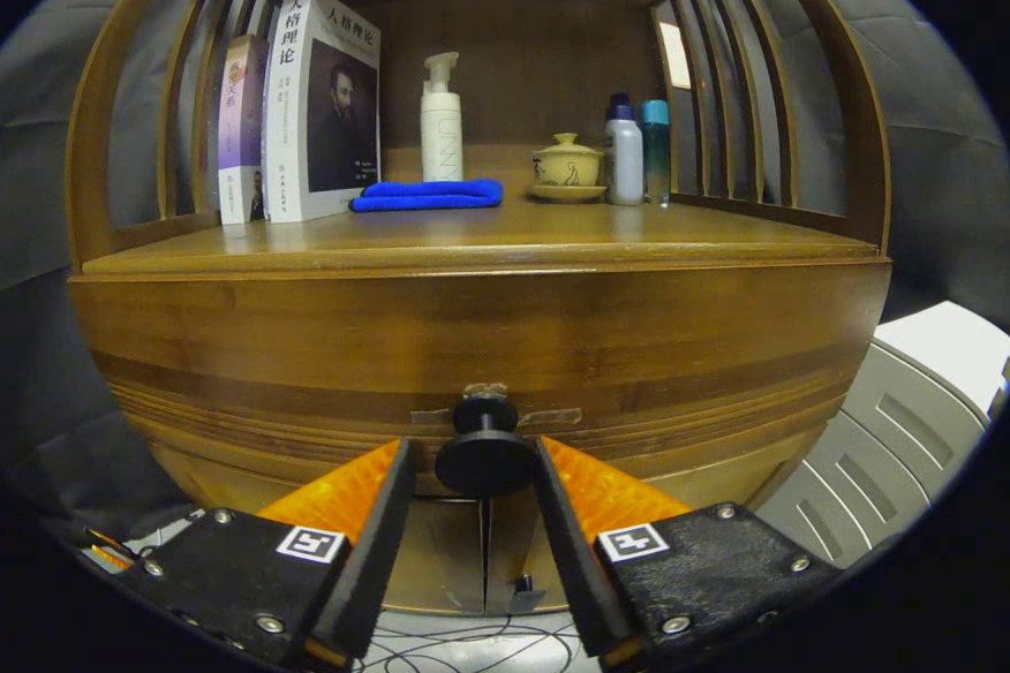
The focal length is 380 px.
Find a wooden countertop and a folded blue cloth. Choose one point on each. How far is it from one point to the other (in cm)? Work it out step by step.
Wooden countertop: pixel (668, 239), depth ≈ 15.2 cm
Folded blue cloth: pixel (428, 194), depth ≈ 33.3 cm
Difference in the image plane ≈ 14.5 cm
Depth difference = 33.3 - 15.2 = 18.1 cm
Total distance = √(difference in the image plane² + depth difference²) = √(14.5² + 18.1²) = 23.2 cm
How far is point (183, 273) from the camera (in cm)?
14.9
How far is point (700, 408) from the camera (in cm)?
15.8
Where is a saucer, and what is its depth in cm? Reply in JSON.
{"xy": [566, 194], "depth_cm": 35.8}
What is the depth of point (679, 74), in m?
0.365
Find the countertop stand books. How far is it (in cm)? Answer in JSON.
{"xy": [304, 113], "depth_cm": 26.3}
